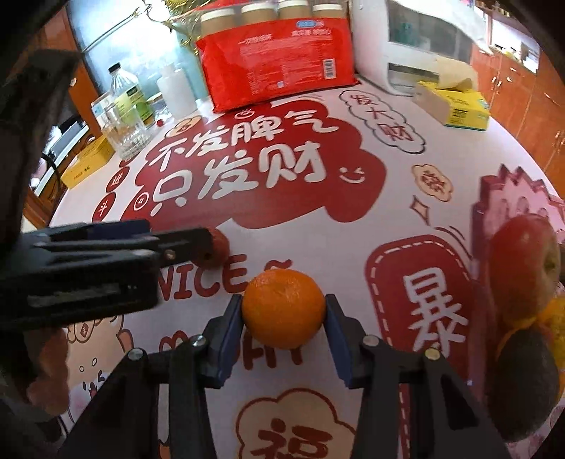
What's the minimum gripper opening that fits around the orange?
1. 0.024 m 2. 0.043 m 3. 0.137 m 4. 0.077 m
2
